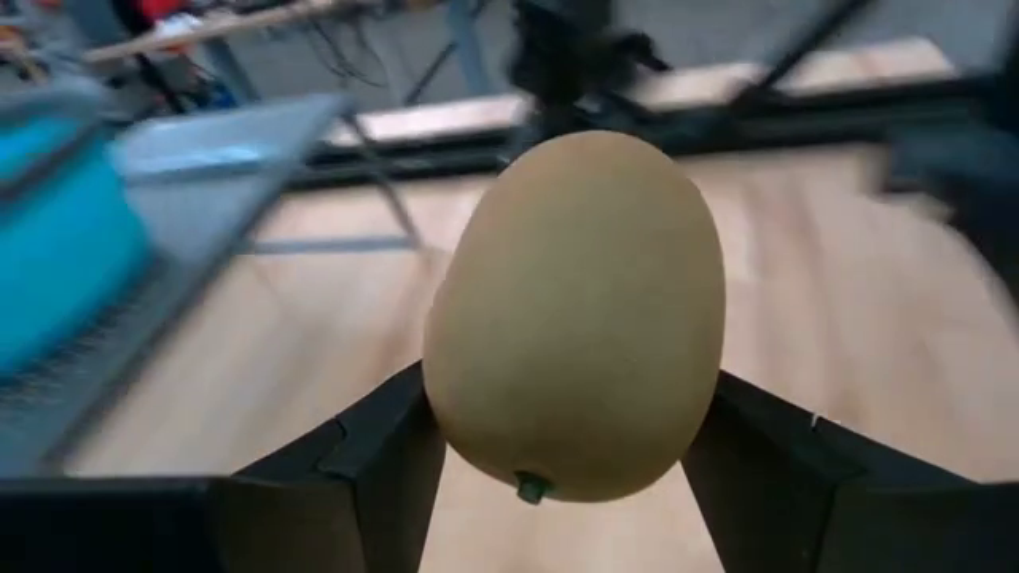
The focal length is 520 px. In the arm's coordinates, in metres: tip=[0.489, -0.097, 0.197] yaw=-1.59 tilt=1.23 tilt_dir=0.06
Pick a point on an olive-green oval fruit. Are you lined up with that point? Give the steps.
Olive-green oval fruit: pixel (577, 315)
Where the gripper would land if lowered vertically: (561, 381)
Offset right in the image ≈ 0.006 m
Offset up in the image ≈ -0.017 m (measured in the arm's xy plane; from this camera angle, the point appears above the landing spot)
Image right, in the arm's axes = (cos(yaw), sin(yaw)) = (cos(-1.59), sin(-1.59)) = (-0.019, -1.000)
Image up, in the arm's axes = (-sin(yaw), cos(yaw)) = (1.000, -0.019)
Move = offset right * image right + offset up * image up = 0.006 * (-0.019, -1.000) + (-0.017) * (1.000, -0.019) = (-0.017, -0.006) m
New position = tip + move = (0.489, -0.097) + (-0.017, -0.006) = (0.472, -0.103) m
Distance to move = sqrt((-0.017)^2 + (-0.006)^2) = 0.018 m
Lined up (within 0.02 m)? 0.018 < 0.02, so yes
